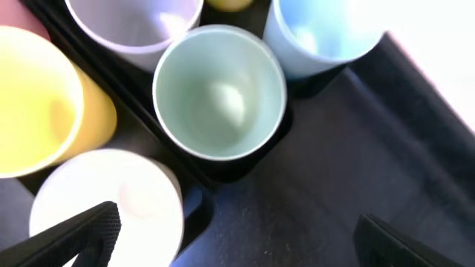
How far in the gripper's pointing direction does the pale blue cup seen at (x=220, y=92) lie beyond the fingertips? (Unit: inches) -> Around 5.2 inches.
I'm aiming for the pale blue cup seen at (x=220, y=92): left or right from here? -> Left.
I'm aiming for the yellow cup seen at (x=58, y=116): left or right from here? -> Left.
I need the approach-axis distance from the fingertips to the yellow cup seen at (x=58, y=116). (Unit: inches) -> Around 4.1 inches.
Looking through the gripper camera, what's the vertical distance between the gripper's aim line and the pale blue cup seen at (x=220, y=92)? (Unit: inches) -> 0.4 inches up.
